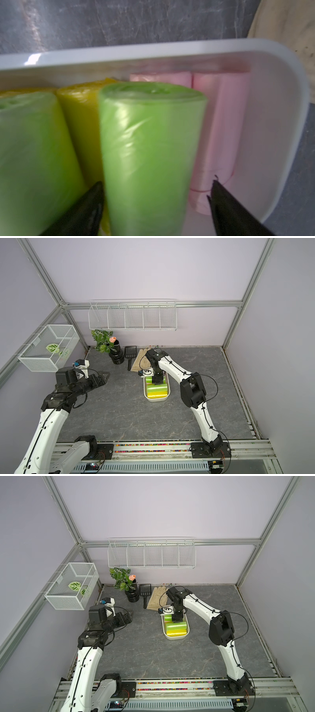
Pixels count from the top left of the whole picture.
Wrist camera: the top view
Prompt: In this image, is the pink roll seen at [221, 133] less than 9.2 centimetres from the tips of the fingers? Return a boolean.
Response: true

